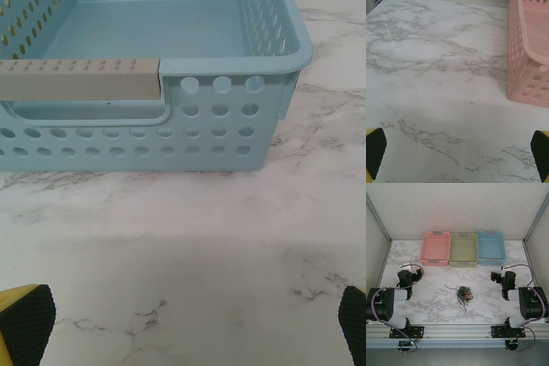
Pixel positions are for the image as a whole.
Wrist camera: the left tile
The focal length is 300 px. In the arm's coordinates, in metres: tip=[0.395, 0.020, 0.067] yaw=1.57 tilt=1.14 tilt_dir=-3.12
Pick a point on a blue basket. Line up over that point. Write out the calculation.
Blue basket: pixel (126, 84)
Where the gripper would land: (202, 341)
Error right in the picture ≈ -0.028 m
Error up in the picture ≈ 0.080 m
Picture right, in the arm's axes = (cos(yaw), sin(yaw)) = (cos(1.57), sin(1.57)) = (0.001, 1.000)
Picture up, in the arm's axes = (-sin(yaw), cos(yaw)) = (-1.000, 0.001)
Move = error right × picture right + error up × picture up = -0.028 × (0.001, 1.000) + 0.080 × (-1.000, 0.001) = (-0.080, -0.028) m
Target = tip + move = (0.395, 0.020) + (-0.080, -0.028) = (0.315, -0.008) m
Distance to move = √((-0.080)² + (-0.028)²) = 0.085 m
Lined up already (within 0.02 m)? 0.085 ≥ 0.02, so no
